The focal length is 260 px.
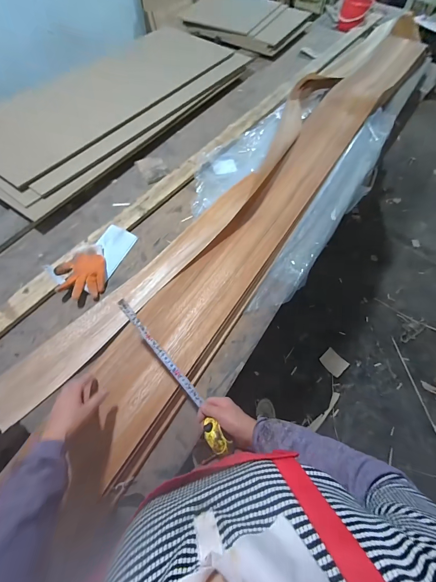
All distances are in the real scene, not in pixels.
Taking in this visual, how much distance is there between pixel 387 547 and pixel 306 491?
0.068m

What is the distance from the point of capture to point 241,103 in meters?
1.272

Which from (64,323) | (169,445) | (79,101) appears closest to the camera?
(169,445)

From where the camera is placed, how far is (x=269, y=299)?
2.607ft

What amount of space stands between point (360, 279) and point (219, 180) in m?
1.366

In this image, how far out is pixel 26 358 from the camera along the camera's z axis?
67.5cm

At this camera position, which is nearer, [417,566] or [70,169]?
[417,566]

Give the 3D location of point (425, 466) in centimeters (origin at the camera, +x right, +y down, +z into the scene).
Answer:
(107.9, 91.4, 136.3)

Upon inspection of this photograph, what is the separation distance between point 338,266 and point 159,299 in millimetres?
1558

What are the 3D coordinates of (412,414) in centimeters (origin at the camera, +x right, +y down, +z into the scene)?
(109.6, 69.2, 147.2)

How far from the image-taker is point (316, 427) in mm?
1419

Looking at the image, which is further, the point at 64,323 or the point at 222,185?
the point at 222,185

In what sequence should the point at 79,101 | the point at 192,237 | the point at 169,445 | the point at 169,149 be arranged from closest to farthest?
1. the point at 169,445
2. the point at 192,237
3. the point at 169,149
4. the point at 79,101

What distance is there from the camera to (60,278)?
2.555 ft

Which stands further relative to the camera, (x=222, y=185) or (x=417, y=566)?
(x=222, y=185)

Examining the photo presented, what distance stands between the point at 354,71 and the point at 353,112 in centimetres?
33.1

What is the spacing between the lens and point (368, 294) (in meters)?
1.803

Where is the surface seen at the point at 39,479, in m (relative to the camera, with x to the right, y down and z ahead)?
(-0.267, 0.283, 0.393)

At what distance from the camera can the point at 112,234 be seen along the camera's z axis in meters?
0.850

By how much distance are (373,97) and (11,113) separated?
1588 mm

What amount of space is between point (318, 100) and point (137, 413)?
4.884 ft

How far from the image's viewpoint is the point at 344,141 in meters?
1.100

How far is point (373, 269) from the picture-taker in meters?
1.878
